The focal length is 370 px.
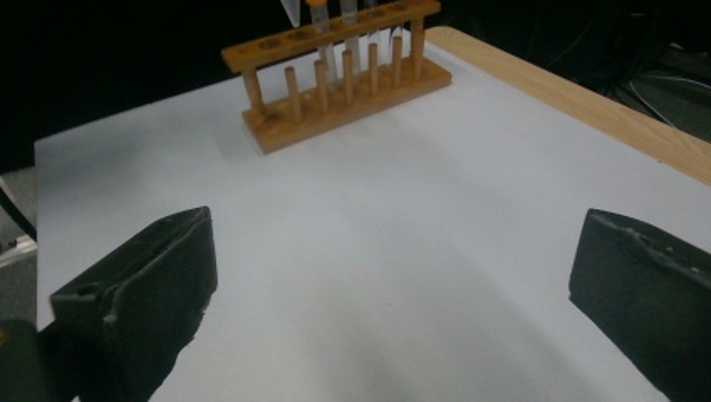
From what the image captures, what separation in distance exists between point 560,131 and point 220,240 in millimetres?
342

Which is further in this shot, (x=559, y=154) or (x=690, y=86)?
(x=690, y=86)

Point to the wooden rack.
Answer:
(344, 79)

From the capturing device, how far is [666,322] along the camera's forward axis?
6.5cm

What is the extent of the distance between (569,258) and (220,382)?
252 millimetres

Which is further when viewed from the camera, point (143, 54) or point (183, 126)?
point (143, 54)

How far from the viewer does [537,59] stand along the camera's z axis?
142.0 centimetres

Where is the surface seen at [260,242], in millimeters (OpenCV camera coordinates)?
(-76, 34, 293)

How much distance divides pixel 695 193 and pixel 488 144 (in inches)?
6.64

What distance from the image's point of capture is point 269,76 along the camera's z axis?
0.480m

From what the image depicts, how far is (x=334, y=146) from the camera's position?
0.373m

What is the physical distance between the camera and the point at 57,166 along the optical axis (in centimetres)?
37.8

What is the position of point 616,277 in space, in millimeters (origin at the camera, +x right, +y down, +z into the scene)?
(54, 16, 75)

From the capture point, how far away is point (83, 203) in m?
0.337

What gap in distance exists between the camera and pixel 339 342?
0.233 metres

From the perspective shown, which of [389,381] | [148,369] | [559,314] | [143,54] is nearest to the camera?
[148,369]

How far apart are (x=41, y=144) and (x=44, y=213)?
127 mm

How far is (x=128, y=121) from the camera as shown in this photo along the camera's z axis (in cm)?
43.0
